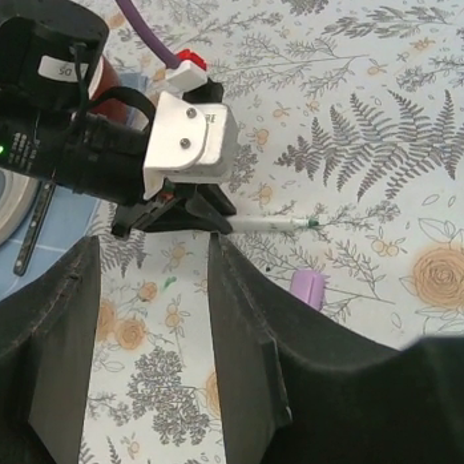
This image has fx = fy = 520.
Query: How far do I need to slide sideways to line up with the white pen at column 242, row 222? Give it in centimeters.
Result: 7.1 centimeters to the right
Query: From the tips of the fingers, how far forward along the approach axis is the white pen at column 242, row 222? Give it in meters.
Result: 0.176 meters
